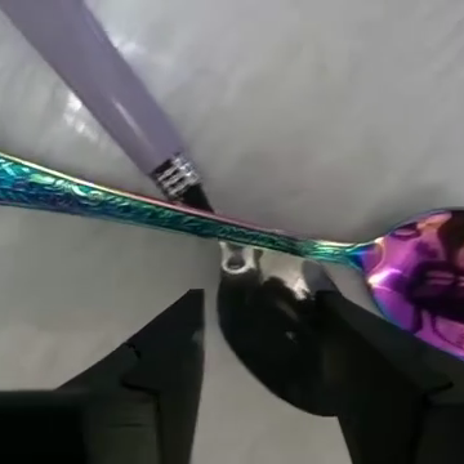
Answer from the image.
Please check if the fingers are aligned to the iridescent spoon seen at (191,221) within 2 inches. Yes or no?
Yes

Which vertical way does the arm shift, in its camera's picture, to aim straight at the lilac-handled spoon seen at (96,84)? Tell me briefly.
Up, in the camera frame.

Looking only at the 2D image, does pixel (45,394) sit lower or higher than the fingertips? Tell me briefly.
In the 2D image, pixel (45,394) appears lower than the fingertips.

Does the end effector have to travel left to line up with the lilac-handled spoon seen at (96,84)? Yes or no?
Yes

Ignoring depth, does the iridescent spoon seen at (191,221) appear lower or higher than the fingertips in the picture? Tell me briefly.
The iridescent spoon seen at (191,221) is higher in the picture.

